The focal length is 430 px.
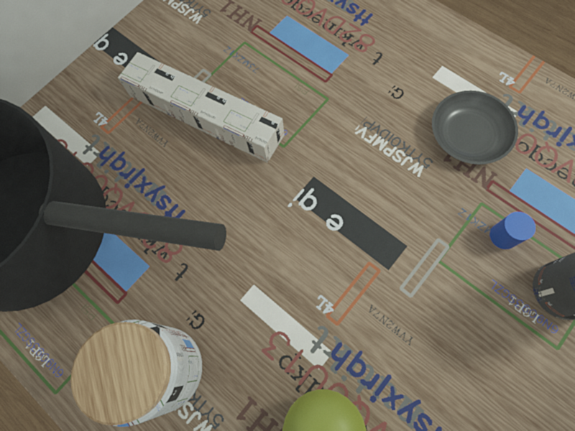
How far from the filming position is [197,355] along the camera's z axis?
1.382 feet

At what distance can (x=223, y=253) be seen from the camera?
0.476m

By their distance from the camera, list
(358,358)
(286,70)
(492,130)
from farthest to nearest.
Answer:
(286,70)
(492,130)
(358,358)

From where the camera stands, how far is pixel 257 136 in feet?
1.562

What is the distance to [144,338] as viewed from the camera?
34.1cm

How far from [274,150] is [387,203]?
0.146m

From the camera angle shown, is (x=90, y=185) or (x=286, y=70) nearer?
(x=90, y=185)

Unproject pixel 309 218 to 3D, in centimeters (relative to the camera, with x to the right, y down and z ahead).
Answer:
(2.5, 0.3, 48.4)

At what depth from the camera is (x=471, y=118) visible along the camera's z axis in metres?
0.510

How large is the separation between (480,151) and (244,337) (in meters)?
0.339

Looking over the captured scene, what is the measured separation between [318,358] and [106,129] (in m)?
0.375

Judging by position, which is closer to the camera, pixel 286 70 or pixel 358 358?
pixel 358 358

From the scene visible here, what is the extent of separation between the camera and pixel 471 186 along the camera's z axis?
1.598ft

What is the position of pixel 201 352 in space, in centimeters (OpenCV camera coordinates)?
(-8.9, 14.2, 44.3)

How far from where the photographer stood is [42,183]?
20.06 inches

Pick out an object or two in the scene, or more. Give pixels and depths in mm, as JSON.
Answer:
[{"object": "bowl", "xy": [474, 127], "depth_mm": 506}, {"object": "jar", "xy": [134, 372], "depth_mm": 333}, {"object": "cylinder", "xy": [512, 230], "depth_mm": 430}, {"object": "box", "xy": [203, 106], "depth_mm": 492}]

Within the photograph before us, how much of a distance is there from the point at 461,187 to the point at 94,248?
41.8 cm

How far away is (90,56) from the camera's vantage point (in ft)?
1.875
